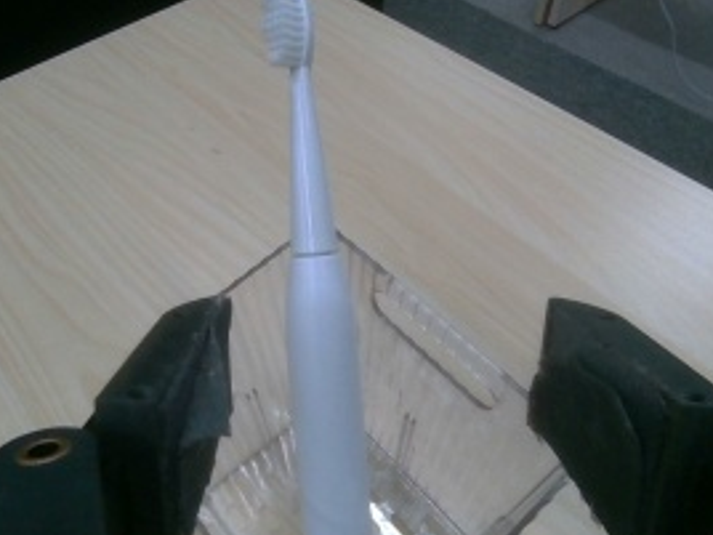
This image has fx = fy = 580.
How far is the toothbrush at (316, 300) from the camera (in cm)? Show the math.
True size ≈ 2.0 cm
Endpoints: (288, 303), (349, 297)
Size in the image = √((349 − 288)² + (303 − 297)²) = 61 px
Depth = focal length × true size / size in the image = 580 × 2.0 / 61 = 19.0 cm
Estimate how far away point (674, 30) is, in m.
1.583
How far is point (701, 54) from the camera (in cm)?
151.7
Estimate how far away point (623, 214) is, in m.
0.353
